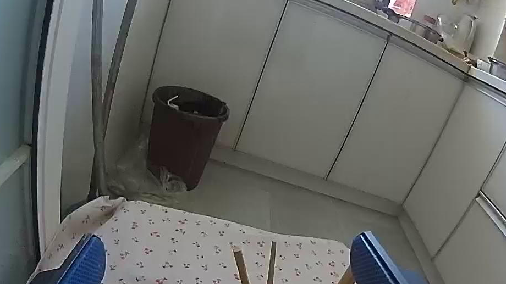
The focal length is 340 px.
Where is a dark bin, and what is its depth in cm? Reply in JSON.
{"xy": [188, 117], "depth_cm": 100.8}
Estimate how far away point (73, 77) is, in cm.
60.4
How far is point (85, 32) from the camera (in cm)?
59.4
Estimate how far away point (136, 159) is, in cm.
107.7
